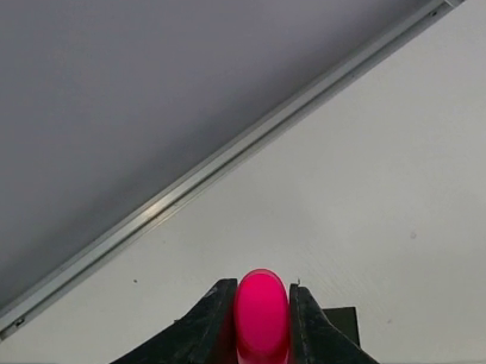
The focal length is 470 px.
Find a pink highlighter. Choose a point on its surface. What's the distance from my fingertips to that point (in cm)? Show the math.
Where the fingertips would meet: at (262, 295), depth: about 14.9 cm
Pink highlighter: at (261, 328), depth: about 10.7 cm
Ahead = object depth - fingertip depth = 10.7 - 14.9 = -4.2 cm
Right of the fingertips: about 0.2 cm
Down from the fingertips: about 0.3 cm
Distance = sqrt(ahead^2 + right^2 + down^2) = sqrt((-4.2)^2 + 0.2^2 + 0.3^2) = 4.2 cm
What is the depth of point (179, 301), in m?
0.401
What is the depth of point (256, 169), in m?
0.438
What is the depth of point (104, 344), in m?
0.390
